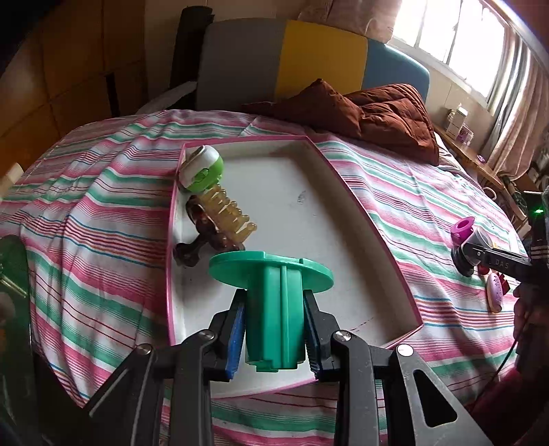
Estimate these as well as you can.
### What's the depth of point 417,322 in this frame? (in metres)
about 0.135 metres

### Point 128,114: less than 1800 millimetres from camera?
yes

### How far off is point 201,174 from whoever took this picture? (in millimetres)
about 197 millimetres

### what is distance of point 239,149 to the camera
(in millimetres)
about 281 millimetres

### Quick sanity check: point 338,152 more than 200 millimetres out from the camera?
yes

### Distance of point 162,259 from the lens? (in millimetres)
about 179 millimetres

